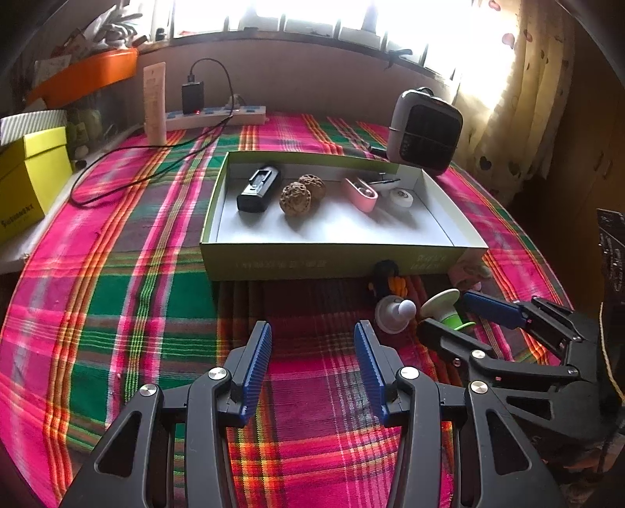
Tell me the distance from the viewpoint to the knob at pixel <395, 313>. In cm, please.
Answer:
14.3 centimeters
Tell me the distance from the viewpoint to the pink clip at pixel <359, 194>. In cm, please.
Answer:
23.4 centimeters
Tell me the distance from the viewpoint to the white roll at pixel <400, 196>. In cm, please.
Answer:
24.2 centimeters
Tell me the distance from the viewpoint to the surface at <187, 125>. In cm, please.
Answer:
36.3 centimeters
